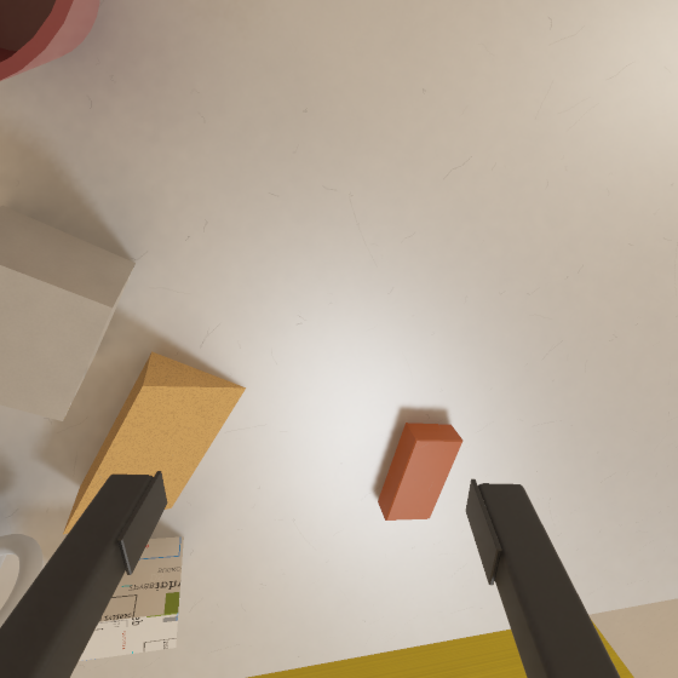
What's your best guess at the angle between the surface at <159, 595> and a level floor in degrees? 90°
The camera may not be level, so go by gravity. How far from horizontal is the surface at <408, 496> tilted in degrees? 0°
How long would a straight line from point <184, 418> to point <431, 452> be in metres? 0.16 m
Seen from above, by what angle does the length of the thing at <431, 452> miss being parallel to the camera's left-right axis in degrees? 76°
